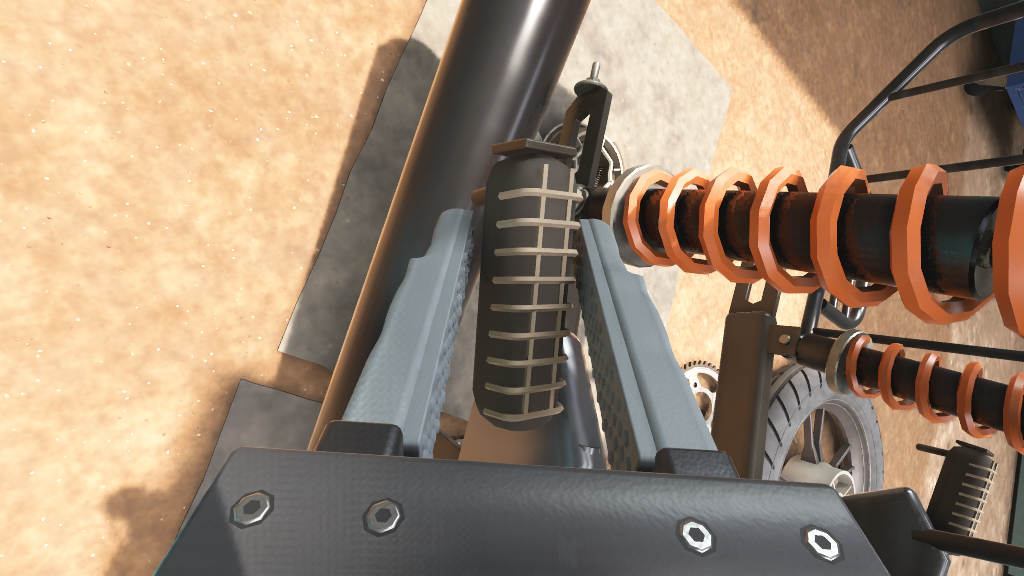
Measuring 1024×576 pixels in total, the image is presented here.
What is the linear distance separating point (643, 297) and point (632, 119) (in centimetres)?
76.3

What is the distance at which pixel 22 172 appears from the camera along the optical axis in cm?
41.1

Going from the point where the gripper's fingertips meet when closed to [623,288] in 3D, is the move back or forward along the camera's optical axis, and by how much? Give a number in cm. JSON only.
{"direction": "back", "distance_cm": 4.4}

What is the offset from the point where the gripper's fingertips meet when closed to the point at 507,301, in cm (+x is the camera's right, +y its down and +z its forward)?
(-0.6, 2.2, -2.9)

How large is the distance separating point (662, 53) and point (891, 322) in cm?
116.6

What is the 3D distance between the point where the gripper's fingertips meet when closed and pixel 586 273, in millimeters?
38

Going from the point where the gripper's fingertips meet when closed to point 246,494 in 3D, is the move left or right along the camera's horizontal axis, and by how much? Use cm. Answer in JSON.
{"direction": "left", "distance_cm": 3.6}

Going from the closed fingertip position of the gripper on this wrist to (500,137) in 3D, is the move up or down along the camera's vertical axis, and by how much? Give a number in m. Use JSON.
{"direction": "up", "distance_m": 0.079}

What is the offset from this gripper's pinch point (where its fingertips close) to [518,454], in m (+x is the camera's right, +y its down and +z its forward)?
(-0.002, 0.083, 0.014)

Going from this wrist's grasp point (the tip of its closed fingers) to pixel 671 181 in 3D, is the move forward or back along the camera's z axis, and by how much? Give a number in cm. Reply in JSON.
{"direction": "forward", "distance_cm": 5.4}

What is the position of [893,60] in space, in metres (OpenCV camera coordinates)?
(1.128, -0.673, 1.393)

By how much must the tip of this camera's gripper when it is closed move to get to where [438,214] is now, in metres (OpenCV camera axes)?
(-0.051, -0.029, 0.135)

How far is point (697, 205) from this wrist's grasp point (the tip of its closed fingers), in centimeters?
9.4

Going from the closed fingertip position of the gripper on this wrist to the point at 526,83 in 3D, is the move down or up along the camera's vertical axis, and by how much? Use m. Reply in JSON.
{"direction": "up", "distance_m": 0.115}

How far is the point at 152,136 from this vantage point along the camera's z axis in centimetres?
46.0

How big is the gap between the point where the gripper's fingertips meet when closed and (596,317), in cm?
5.6

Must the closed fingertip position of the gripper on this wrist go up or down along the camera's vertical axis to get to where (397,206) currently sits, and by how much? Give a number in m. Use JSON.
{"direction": "up", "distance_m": 0.036}

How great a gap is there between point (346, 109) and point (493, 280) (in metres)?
0.504

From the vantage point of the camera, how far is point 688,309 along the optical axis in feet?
2.962

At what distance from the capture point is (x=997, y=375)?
202.4 cm
